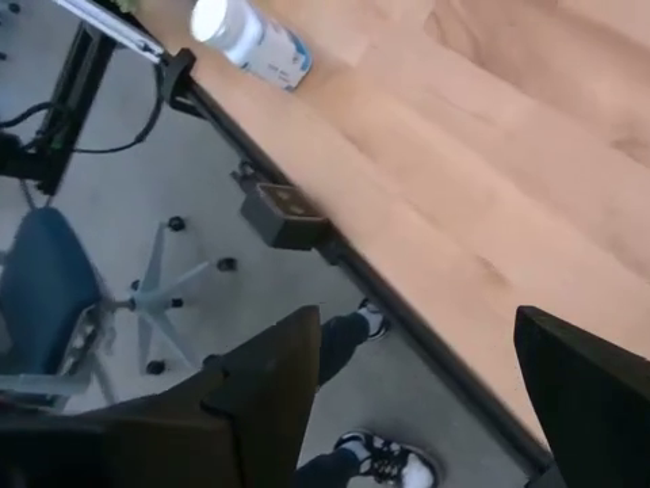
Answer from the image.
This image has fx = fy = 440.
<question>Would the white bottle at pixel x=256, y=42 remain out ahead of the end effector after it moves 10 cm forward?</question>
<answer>yes</answer>
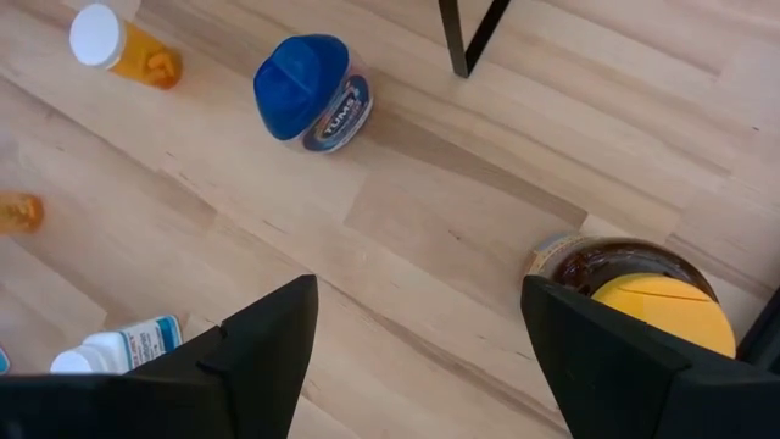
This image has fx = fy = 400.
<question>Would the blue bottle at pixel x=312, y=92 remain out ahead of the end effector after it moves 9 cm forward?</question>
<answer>yes</answer>
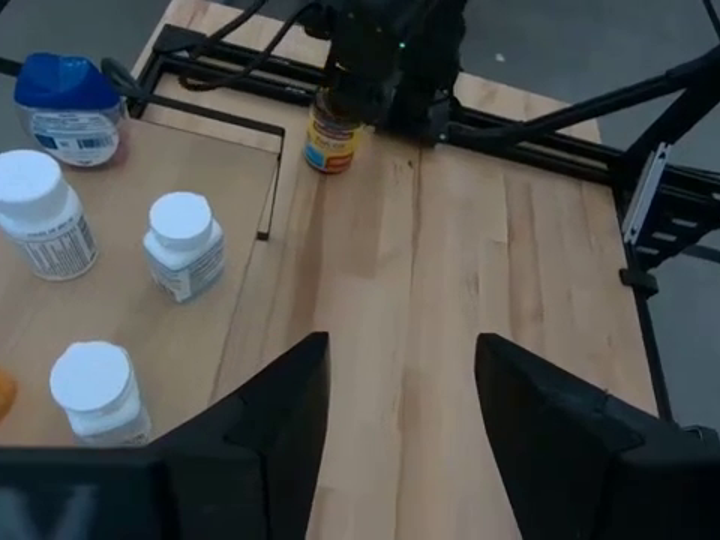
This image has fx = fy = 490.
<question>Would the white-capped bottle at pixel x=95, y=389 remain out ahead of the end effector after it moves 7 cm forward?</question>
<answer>yes</answer>
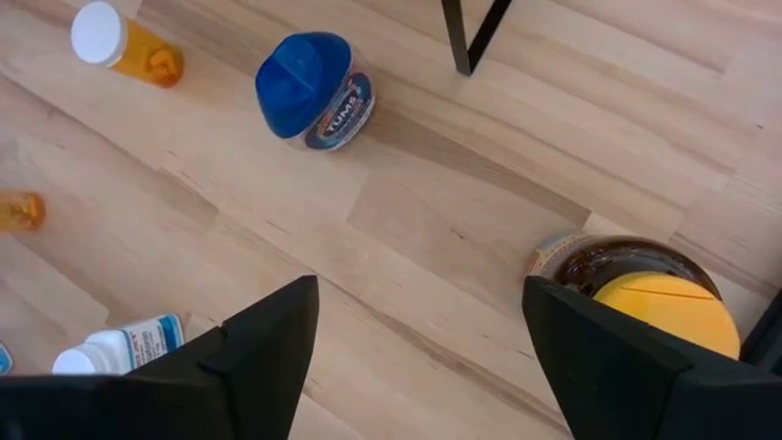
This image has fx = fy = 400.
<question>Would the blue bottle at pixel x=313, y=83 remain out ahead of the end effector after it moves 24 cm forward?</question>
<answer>no</answer>
